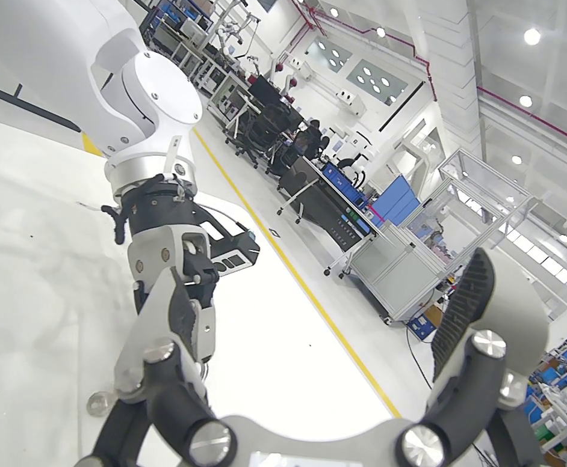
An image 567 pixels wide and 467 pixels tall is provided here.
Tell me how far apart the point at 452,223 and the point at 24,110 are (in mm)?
3910

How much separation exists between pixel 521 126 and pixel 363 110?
284.0 centimetres

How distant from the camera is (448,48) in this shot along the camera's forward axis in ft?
13.41

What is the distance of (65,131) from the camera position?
1873 millimetres

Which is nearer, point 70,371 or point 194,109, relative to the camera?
point 70,371

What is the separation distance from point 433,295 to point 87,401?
3.44 metres

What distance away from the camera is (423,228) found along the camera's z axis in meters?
3.18

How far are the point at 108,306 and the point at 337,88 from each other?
21.847 feet

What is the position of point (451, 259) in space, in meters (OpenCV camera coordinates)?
(1.870, 0.272, 3.021)

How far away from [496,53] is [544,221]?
3102 mm

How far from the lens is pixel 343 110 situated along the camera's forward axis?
6.08m

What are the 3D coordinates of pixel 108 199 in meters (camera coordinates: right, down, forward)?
(-0.257, -0.052, 0.436)

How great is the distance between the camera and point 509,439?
2.31 inches

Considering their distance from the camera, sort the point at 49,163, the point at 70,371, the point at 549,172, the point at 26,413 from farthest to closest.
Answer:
the point at 549,172 → the point at 49,163 → the point at 70,371 → the point at 26,413

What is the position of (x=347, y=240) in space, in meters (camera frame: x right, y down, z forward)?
(0.685, 0.063, 2.966)

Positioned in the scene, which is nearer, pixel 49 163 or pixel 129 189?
pixel 129 189

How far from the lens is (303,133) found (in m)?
4.32

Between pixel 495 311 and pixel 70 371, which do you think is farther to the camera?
pixel 70 371

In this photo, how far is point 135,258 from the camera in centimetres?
27.3

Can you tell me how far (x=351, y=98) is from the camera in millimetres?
5994

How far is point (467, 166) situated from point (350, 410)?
3.45 metres

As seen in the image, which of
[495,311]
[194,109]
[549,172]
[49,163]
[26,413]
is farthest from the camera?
[549,172]

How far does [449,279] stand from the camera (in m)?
2.93
